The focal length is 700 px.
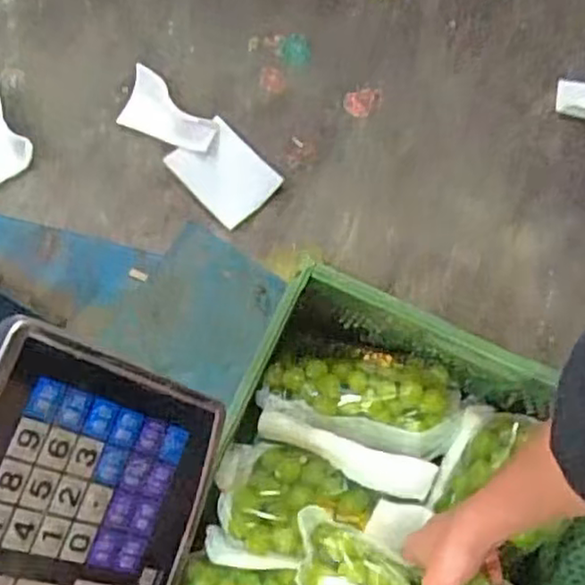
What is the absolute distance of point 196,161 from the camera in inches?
63.35

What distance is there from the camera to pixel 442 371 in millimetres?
873

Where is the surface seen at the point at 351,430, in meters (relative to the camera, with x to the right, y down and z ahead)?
(0.068, 0.161, 0.818)

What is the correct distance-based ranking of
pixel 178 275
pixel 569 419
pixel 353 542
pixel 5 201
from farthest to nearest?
pixel 5 201 > pixel 178 275 > pixel 353 542 > pixel 569 419

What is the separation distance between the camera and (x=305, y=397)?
85.7 cm

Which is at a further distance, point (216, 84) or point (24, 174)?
point (216, 84)

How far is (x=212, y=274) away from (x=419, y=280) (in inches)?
21.94

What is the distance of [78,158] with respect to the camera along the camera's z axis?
1.490 meters

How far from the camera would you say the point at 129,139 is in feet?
5.035

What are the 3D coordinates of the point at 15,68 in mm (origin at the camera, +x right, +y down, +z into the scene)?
(-634, -513, 1568)

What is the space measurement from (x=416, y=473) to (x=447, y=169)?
0.969 metres

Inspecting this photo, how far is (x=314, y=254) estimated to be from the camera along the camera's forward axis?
1.505 m

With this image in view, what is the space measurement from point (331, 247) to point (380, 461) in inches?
31.37

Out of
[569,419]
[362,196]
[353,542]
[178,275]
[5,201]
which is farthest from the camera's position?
[362,196]

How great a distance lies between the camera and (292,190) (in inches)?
66.46

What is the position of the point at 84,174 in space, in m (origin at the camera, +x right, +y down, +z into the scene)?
(-0.449, -0.254, 1.485)

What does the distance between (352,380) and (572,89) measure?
1286 mm

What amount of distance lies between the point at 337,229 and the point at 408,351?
2.334 ft

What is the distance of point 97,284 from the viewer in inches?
45.89

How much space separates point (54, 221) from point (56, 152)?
0.148 meters

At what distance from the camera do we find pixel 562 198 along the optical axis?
159.5cm

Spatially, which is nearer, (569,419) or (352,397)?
(569,419)

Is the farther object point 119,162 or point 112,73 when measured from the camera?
point 112,73
